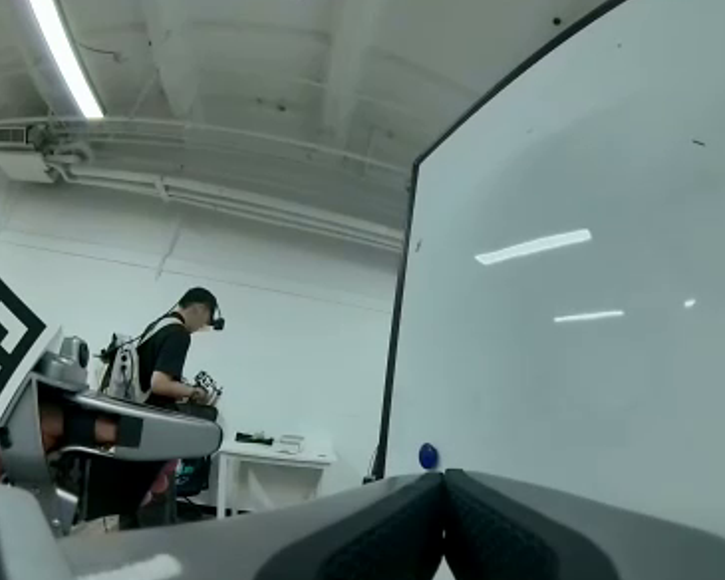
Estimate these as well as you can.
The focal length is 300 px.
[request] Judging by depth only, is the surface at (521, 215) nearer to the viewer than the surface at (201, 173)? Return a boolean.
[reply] true
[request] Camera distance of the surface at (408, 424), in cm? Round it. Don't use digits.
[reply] thirty-six centimetres
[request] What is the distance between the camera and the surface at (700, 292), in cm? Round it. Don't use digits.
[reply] eleven centimetres
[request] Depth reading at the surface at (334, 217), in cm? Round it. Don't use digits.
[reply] two hundred ninety-one centimetres
